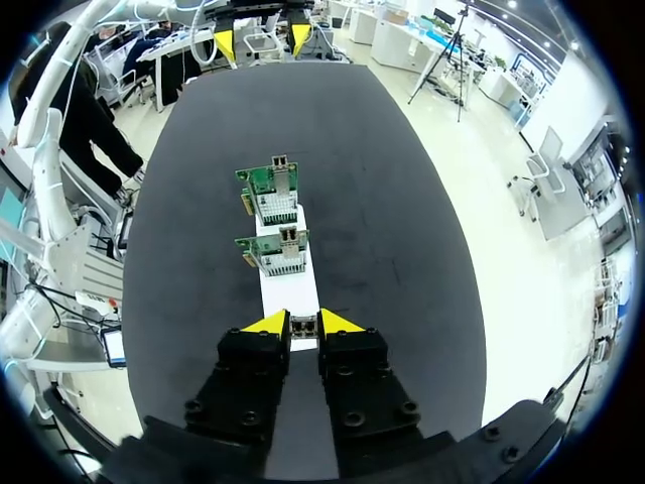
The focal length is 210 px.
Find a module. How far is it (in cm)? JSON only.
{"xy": [269, 194], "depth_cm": 24.9}
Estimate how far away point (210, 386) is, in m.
0.062
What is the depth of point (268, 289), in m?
0.296
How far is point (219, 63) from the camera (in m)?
1.976
